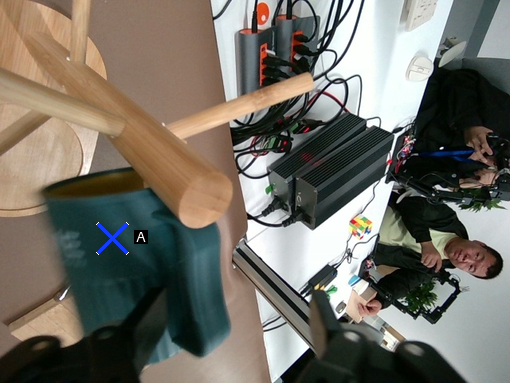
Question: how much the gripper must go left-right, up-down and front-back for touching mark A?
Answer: 5.4 centimeters left, then 4.5 centimeters up, then 2.4 centimeters back

